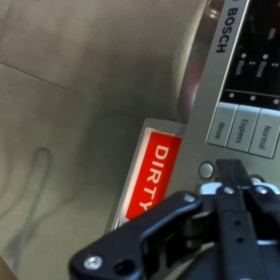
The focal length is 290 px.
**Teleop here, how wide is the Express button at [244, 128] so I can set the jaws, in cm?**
About 1.4 cm, judging by the image.

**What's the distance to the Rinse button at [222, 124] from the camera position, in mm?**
Maybe 194 mm.

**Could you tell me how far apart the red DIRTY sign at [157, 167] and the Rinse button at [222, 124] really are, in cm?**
Just about 6.8 cm.

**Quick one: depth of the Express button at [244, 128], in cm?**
Roughly 18.5 cm from the viewpoint.

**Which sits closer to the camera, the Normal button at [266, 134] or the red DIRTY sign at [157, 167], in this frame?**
The Normal button sits closer.

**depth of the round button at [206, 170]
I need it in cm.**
It's 19.4 cm away.

